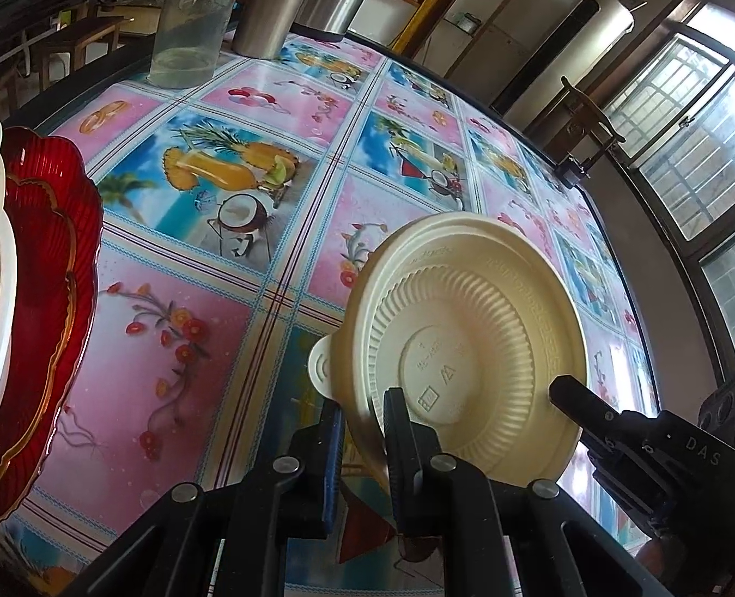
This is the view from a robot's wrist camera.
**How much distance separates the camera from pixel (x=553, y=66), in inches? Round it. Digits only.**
56

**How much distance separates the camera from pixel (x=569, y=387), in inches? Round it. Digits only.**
6

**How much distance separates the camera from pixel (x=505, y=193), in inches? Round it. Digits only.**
15

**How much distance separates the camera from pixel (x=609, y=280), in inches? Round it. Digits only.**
18

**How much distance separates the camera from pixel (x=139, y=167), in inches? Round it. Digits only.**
7

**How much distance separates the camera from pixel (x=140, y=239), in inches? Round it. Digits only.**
6

